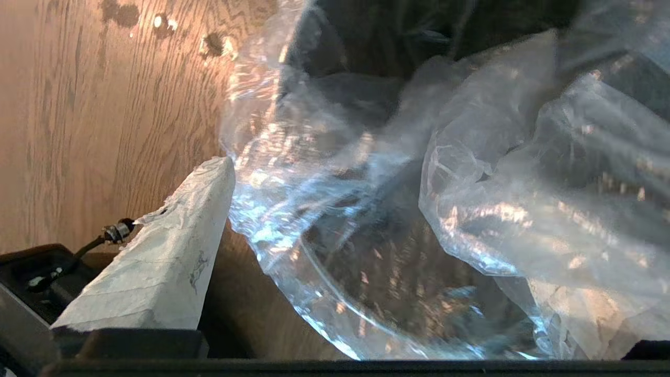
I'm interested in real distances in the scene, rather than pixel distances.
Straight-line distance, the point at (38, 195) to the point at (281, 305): 60.7 centimeters.
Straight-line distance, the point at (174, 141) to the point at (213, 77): 13.5 centimeters.
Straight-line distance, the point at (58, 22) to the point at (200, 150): 37.9 centimeters.
